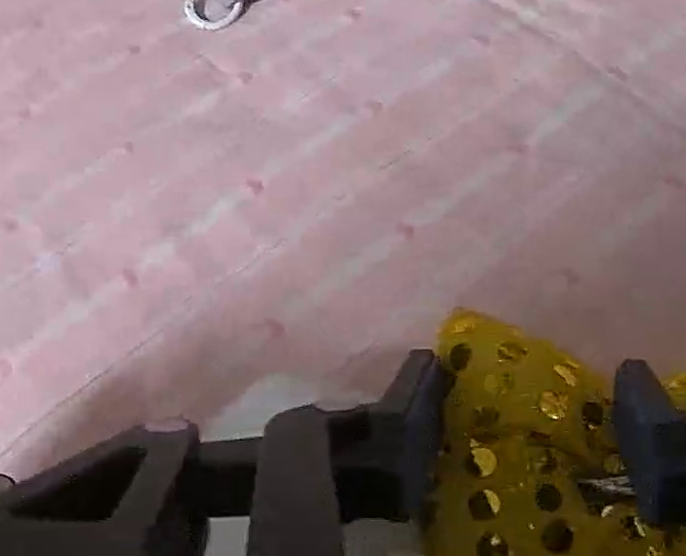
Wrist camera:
If I'm looking through this camera, how far away is the spot at (218, 25)? Reply in plain English.
The distance between the lens and the spot at (218, 25) is 11.3 in.
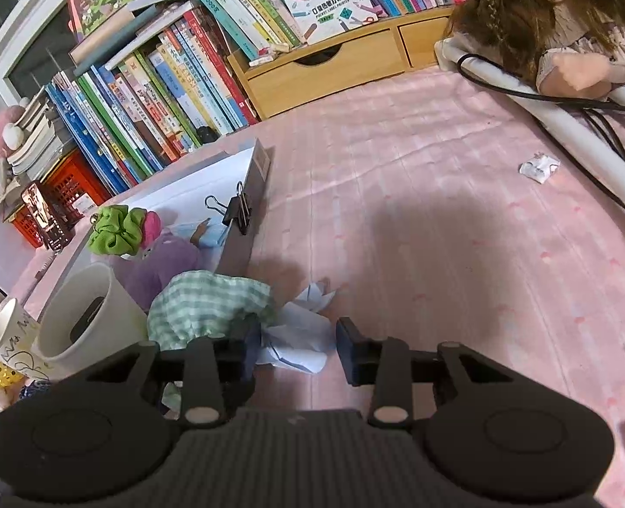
If I'm looking through this camera, how far away is the spot at (122, 120)? Reply in plain English.
The distance between the lens and the spot at (122, 120) is 19.6 in.
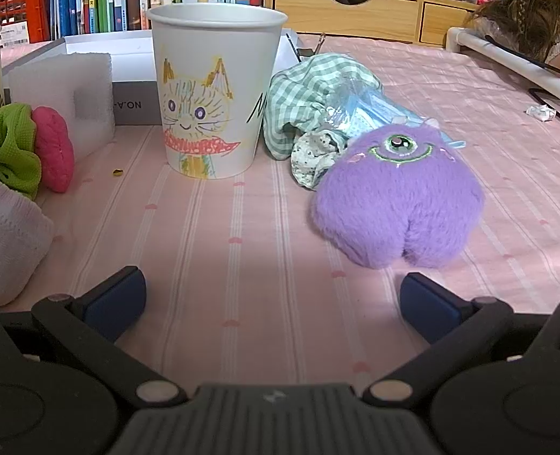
If I'm looking through this camera, how far away is the spot at (469, 191)? Reply in plain English.
The distance between the lens and the spot at (469, 191) is 6.4 in.
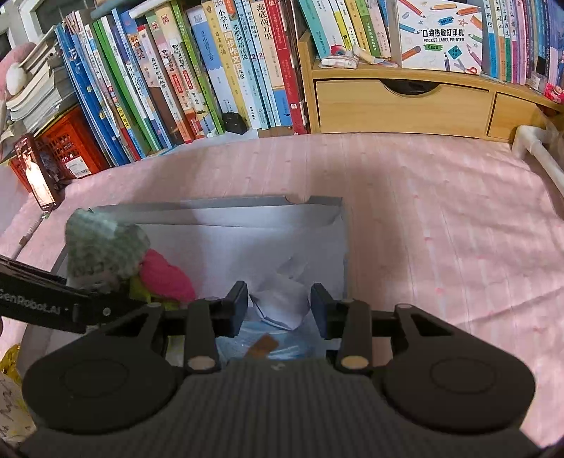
If I'm looking through this camera, how far away is the spot at (386, 117)? Reply in plain English.
The distance between the lens and the spot at (386, 117) is 11.0 in.
